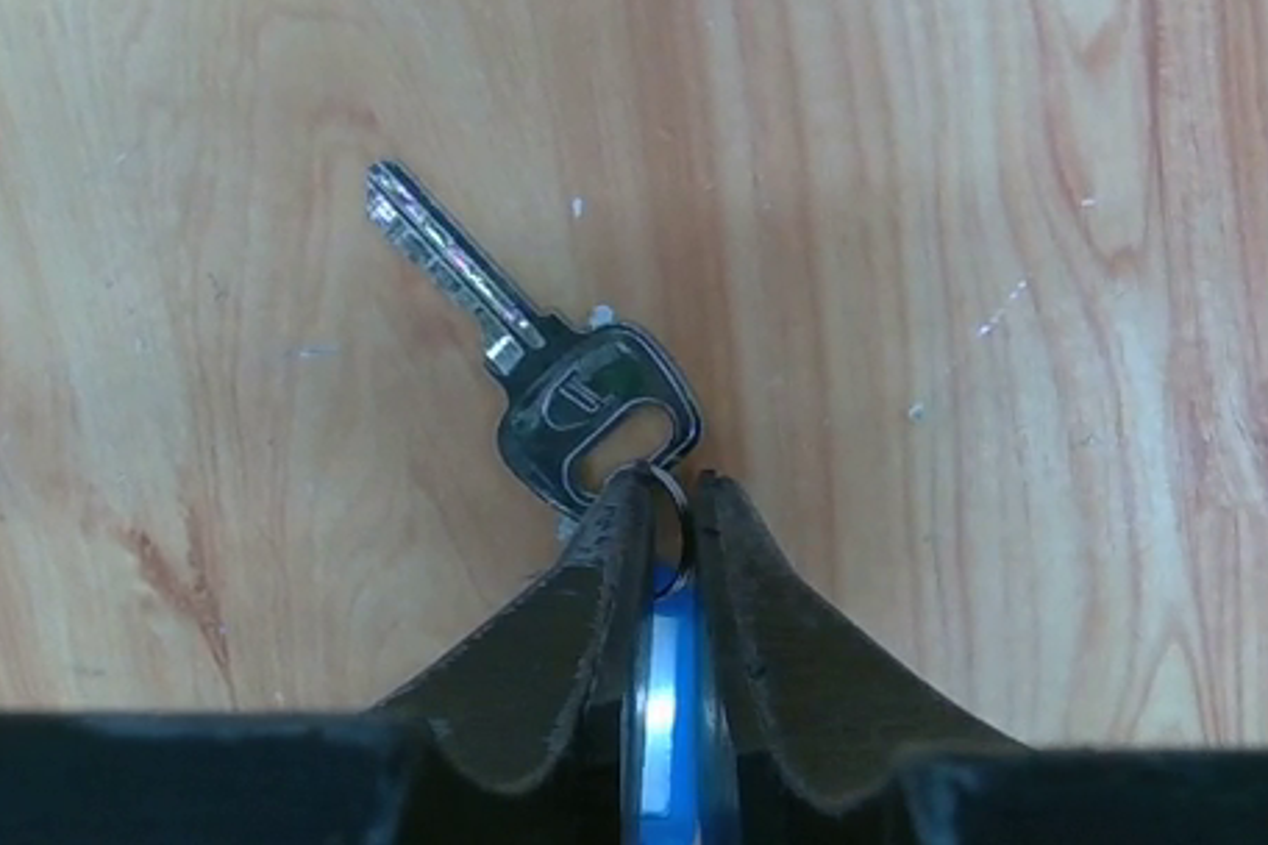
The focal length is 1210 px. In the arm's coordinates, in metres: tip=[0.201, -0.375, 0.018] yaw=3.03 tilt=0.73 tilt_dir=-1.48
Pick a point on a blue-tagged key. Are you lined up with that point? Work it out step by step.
Blue-tagged key: at (590, 407)
Going straight down, the gripper lands at: (683, 483)
Error right in the picture ≈ -0.011 m
Error up in the picture ≈ 0.010 m
Picture right, in the arm's axes = (cos(yaw), sin(yaw)) = (cos(3.03), sin(3.03)) = (-0.994, 0.111)
Picture up, in the arm's axes = (-sin(yaw), cos(yaw)) = (-0.111, -0.994)
Move = error right × picture right + error up × picture up = -0.011 × (-0.994, 0.111) + 0.010 × (-0.111, -0.994) = (0.010, -0.011) m
Goal = tip + move = (0.201, -0.375) + (0.010, -0.011) = (0.211, -0.386) m
Length of the move = √(0.010² + (-0.011)²) = 0.015 m
Lined up (within 0.02 m)? 0.015 < 0.02, so yes
